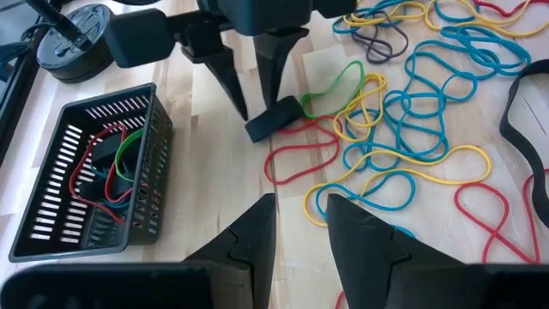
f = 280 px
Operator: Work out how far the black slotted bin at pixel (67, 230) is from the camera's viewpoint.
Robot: ~25.8 centimetres
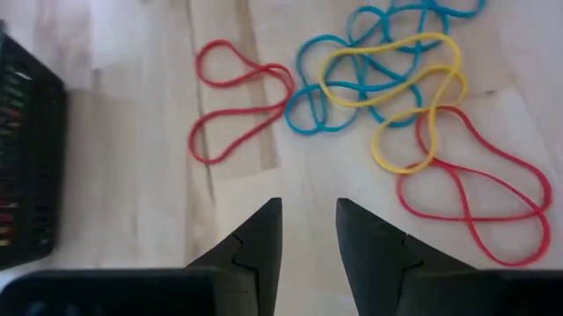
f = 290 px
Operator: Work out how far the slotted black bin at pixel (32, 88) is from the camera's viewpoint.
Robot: ~18.3 centimetres
